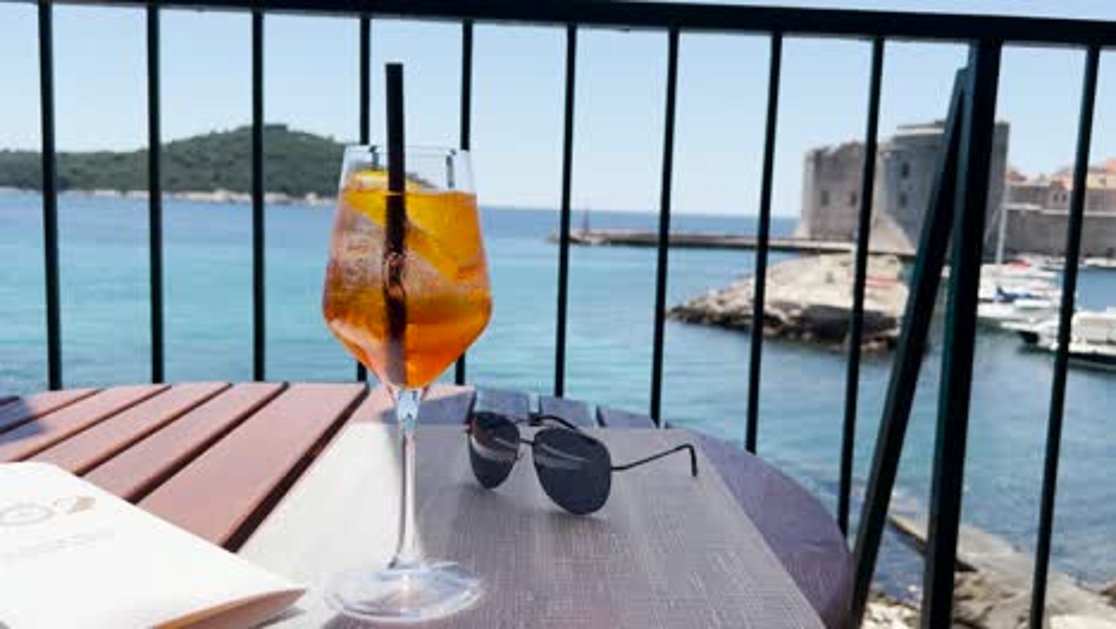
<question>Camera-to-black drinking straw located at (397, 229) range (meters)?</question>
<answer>0.808m</answer>
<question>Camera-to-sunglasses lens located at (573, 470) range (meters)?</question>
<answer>0.887m</answer>
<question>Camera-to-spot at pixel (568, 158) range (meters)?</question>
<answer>1.616m</answer>
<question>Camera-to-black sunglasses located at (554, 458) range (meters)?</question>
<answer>0.899m</answer>
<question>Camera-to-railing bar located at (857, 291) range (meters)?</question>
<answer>1.582m</answer>
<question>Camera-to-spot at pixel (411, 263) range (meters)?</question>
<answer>0.805m</answer>
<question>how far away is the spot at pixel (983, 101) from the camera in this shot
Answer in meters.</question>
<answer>1.483m</answer>
